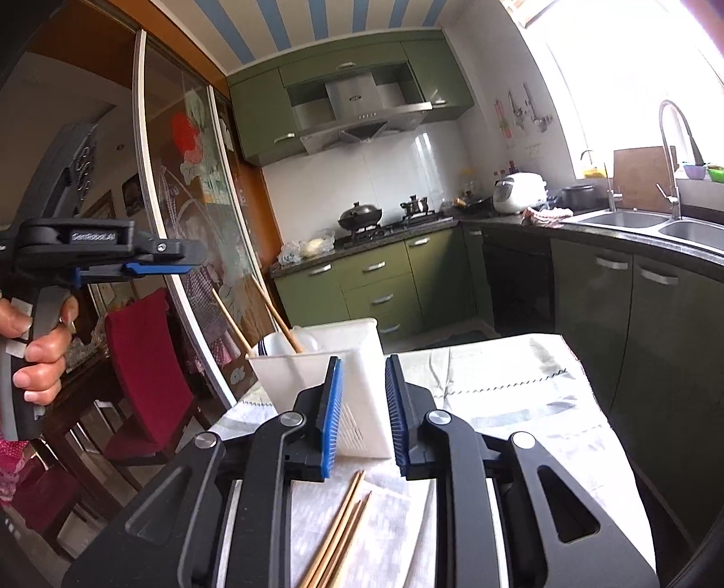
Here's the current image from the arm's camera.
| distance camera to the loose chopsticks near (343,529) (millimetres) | 204 |
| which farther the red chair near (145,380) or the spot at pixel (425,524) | red chair near (145,380) |
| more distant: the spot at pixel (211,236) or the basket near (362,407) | spot at pixel (211,236) |
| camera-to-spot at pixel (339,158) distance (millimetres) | 2044 |
